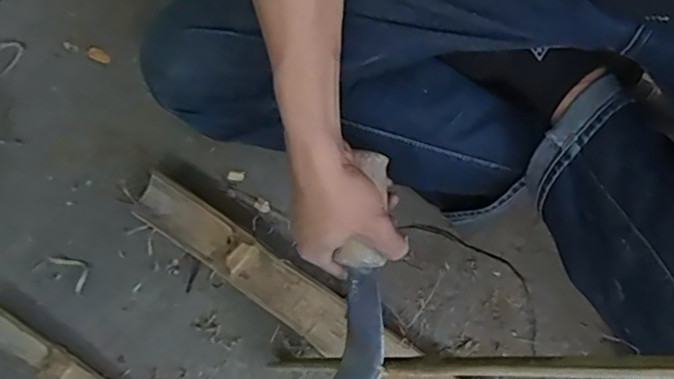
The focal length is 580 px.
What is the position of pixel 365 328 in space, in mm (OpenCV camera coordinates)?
(27, 123, 513)

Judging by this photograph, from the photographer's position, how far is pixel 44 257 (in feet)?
2.414

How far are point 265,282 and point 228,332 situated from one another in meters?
0.074

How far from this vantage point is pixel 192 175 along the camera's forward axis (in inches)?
28.18

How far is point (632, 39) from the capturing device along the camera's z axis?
42.5 cm

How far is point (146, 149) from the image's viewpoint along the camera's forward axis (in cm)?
73.3

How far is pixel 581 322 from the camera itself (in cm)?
59.3

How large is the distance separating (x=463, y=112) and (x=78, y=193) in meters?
0.470

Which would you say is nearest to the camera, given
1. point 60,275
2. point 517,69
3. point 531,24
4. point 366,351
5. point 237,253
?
point 531,24

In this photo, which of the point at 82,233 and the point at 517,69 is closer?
the point at 517,69

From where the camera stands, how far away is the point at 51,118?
770 mm

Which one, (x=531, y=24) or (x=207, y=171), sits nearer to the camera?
(x=531, y=24)

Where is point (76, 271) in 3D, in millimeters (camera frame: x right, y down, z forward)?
(-289, 95, 727)

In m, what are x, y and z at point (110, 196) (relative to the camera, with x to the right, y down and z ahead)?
(-0.258, 0.009, 0.743)

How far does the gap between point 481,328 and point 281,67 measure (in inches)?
14.25

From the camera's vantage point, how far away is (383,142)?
551 millimetres

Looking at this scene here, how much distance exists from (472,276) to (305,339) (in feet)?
0.635

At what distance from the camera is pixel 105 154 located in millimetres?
745

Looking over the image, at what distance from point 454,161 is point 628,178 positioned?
0.544 ft

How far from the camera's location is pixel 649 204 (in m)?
0.462

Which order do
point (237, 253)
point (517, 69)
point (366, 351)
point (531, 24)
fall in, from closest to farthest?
point (531, 24) < point (366, 351) < point (517, 69) < point (237, 253)

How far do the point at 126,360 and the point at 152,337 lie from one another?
37mm

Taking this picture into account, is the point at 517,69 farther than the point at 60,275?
No
